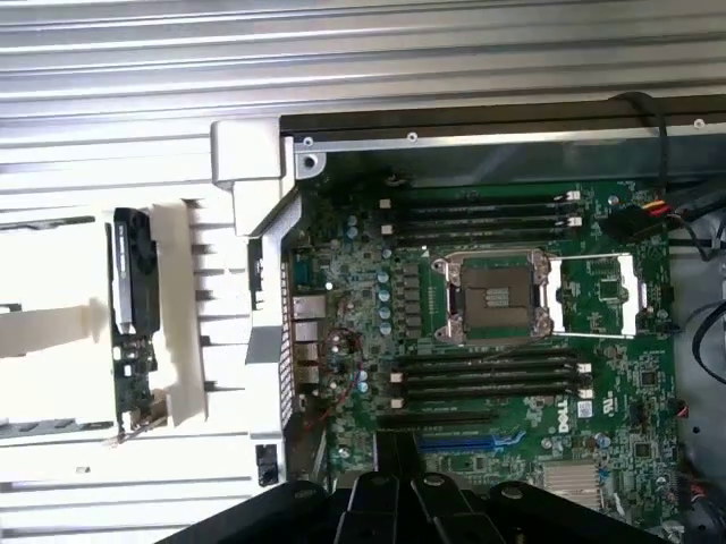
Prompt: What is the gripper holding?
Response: Nothing

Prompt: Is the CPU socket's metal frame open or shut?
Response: The metal frame is swung open.

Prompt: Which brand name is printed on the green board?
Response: Dell

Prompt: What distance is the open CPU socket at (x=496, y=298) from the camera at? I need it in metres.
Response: 0.362 m.

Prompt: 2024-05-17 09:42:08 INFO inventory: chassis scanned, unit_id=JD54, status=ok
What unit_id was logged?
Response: The logged unit_id is JD54.

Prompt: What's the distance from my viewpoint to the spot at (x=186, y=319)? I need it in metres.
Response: 0.382 m.

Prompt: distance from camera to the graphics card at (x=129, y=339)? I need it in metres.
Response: 0.319 m.

